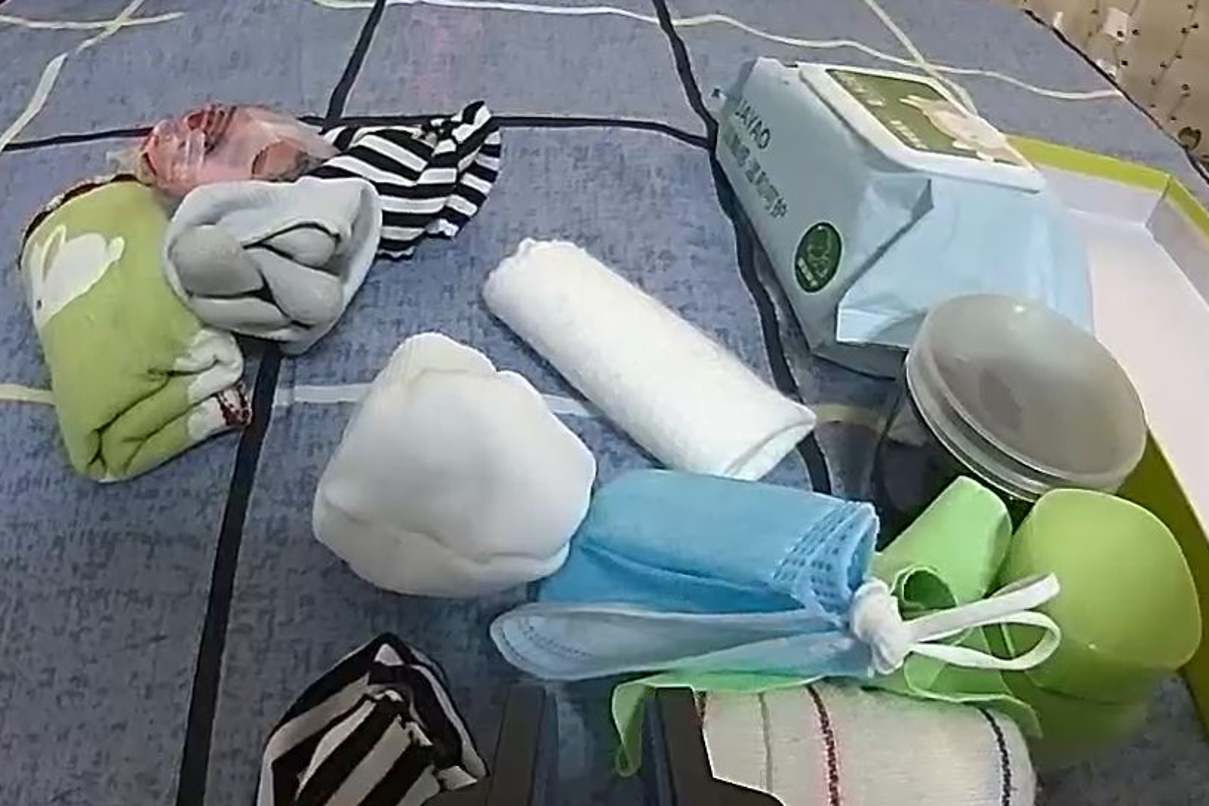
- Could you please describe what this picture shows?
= The picture shows rolled and folded fabric items, a rolled blue face mask, a package with a flip-top lid, a round-lidded container and a green cup-like object arranged on a patterned blue-grey cloth.
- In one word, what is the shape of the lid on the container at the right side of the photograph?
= Round
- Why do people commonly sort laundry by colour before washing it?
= People sort laundry by colour so that dye from dark garments does not stain lighter ones.
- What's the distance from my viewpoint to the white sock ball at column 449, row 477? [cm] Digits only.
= 19.2
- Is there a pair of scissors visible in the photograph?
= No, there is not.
